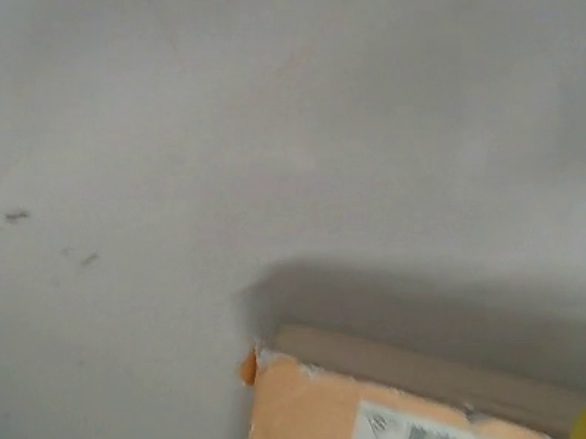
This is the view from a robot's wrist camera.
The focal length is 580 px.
Question: Give an estimate of the distance between the spot at 376,354 and the spot at 477,147. [cm] Number only.
Answer: 5.5

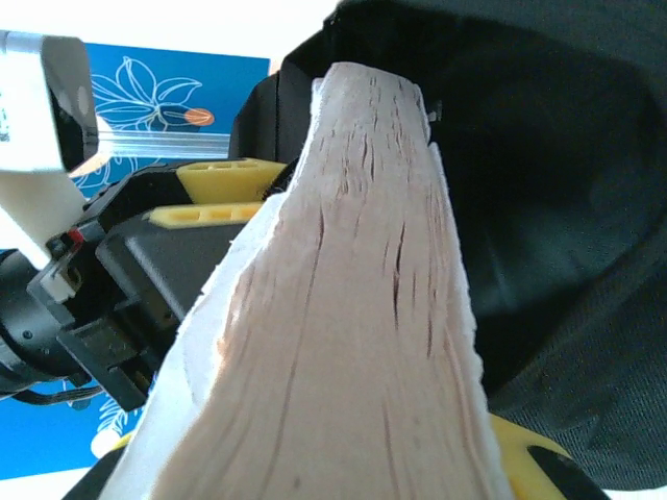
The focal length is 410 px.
Question: Give an estimate of the distance between the spot at 88,356 and the spot at 136,176. [cm] Number only.
Answer: 8.3

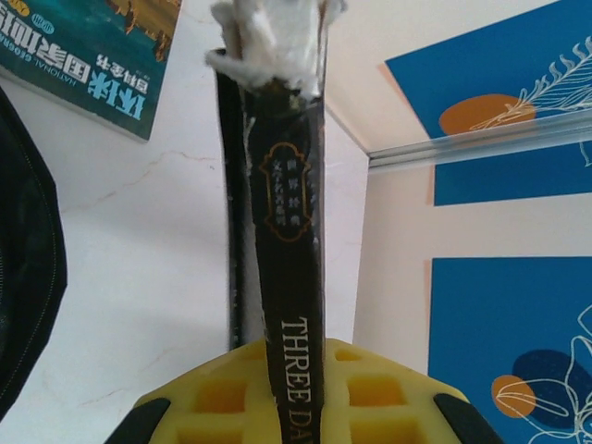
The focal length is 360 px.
Question: Give an estimate of the distance between the spot at 25,218 and the spot at 201,302. [cm] Number only.
Answer: 22.7

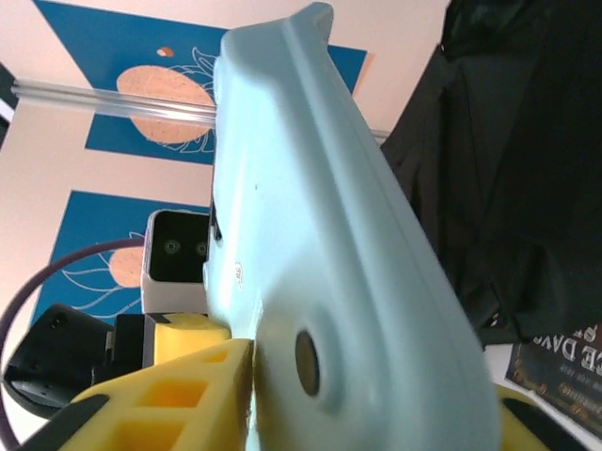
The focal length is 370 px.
Question: Give an estimate of the distance between the spot at 468,225 and the spot at 186,382. [cm] Number only.
Answer: 29.7

